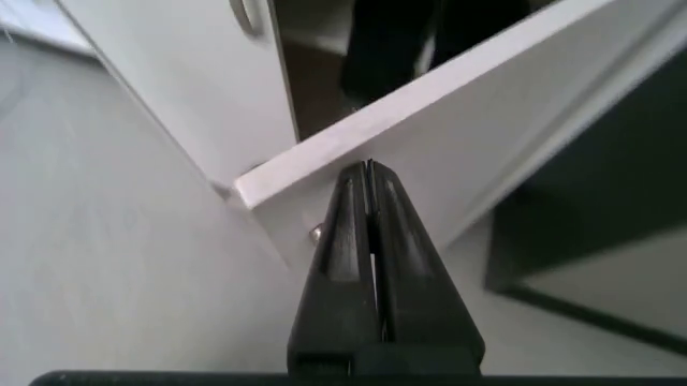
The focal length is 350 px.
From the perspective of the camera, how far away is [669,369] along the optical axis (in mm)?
810

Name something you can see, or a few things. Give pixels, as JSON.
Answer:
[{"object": "flat white cabinet door", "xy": [484, 139]}]

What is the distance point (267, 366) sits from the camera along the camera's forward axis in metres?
0.805

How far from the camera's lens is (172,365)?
31.94 inches

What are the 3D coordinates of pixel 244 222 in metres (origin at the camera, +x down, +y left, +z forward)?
(0.084, 0.256, 0.941)

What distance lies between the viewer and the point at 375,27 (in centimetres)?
40.0

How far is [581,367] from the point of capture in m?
0.804

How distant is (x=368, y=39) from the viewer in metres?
0.403

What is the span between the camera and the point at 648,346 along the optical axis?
825 millimetres

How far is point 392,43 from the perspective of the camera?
15.70 inches
